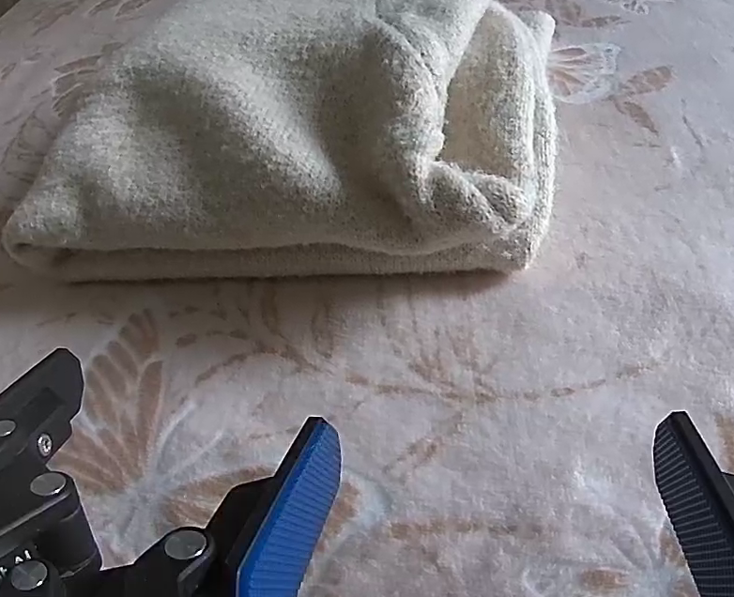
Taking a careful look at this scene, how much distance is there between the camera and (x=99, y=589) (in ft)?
0.25

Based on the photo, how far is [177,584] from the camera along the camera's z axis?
0.231 feet

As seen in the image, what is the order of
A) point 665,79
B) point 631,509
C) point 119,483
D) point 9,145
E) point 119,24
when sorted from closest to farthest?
point 631,509 < point 119,483 < point 665,79 < point 9,145 < point 119,24

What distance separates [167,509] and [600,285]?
17.4 cm

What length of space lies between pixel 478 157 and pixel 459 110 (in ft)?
0.09

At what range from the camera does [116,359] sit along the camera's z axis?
22.1 centimetres

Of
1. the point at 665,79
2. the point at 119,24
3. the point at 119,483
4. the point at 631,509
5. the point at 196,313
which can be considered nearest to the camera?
the point at 631,509

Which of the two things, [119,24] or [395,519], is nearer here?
[395,519]

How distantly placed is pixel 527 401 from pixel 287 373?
8.3 centimetres

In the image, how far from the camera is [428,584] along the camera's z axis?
0.489 ft

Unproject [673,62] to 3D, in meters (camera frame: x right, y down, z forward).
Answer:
(0.182, -0.147, 0.298)

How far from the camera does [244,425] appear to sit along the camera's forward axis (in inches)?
7.60

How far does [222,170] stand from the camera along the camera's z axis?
0.21 m

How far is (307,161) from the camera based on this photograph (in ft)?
0.65

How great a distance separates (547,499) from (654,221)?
13.0 cm

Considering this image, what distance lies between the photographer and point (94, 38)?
1.563 feet

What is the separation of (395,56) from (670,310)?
0.14 metres

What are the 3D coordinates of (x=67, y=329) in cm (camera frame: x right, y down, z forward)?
(-13.7, 1.4, 23.8)

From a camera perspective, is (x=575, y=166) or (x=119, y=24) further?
(x=119, y=24)

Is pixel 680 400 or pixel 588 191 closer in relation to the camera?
pixel 680 400

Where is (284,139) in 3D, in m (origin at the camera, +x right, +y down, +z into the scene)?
(-0.031, -0.057, 0.204)

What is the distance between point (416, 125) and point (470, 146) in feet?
0.08

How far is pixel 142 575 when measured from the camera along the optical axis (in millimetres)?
72
